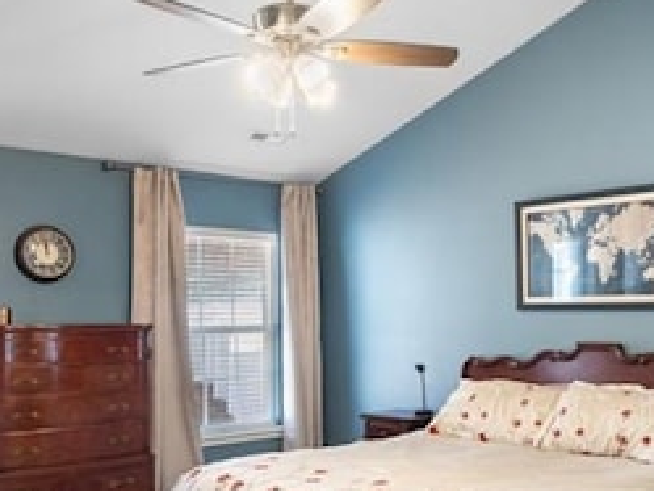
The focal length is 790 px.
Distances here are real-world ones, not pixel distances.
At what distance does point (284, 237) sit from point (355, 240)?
1.81 ft

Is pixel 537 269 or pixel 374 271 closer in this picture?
pixel 537 269

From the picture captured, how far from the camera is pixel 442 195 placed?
524cm

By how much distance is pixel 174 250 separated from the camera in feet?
18.2

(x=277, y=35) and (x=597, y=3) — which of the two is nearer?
(x=277, y=35)

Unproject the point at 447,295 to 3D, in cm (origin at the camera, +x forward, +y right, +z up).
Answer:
(517, 81, -34)

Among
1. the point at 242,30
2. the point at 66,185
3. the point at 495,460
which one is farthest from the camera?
the point at 66,185

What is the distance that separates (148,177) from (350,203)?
1.46 metres

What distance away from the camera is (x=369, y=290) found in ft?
19.0

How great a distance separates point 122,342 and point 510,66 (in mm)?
2874

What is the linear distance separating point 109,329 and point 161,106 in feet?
4.43

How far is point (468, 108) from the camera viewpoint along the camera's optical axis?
5111 mm

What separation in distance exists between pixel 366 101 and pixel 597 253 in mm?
1779

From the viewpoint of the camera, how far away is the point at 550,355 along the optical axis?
4.43 metres

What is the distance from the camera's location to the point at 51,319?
5107 millimetres

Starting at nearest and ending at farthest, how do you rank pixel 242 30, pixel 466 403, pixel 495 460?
pixel 242 30, pixel 495 460, pixel 466 403

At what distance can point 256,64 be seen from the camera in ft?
9.55

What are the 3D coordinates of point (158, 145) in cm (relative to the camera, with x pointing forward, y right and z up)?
(532, -106, 62)

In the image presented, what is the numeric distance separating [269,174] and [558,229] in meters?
2.38

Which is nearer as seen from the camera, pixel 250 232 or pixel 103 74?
pixel 103 74

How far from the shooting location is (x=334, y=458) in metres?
3.58

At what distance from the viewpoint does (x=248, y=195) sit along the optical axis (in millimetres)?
6068

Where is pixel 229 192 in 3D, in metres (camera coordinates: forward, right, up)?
(5.98, -0.69, 0.36)
